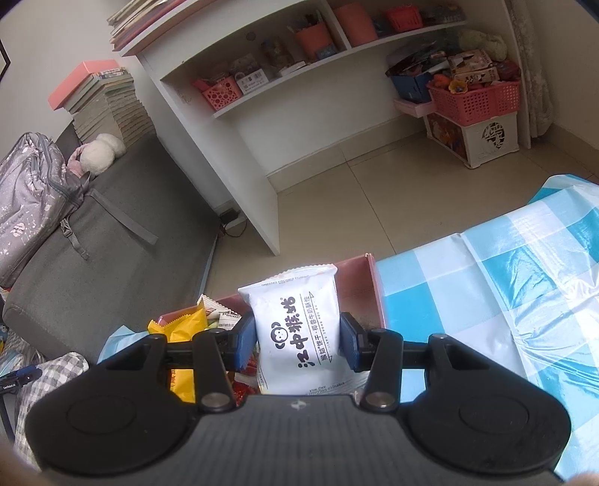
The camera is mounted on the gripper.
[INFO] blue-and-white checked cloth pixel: [505, 284]
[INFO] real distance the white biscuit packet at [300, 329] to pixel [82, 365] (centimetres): 47
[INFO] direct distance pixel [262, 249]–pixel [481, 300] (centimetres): 82
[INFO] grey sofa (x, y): [94, 232]
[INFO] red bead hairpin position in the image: Red bead hairpin not visible
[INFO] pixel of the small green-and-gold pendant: Not in frame
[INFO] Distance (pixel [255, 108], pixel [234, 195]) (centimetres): 45
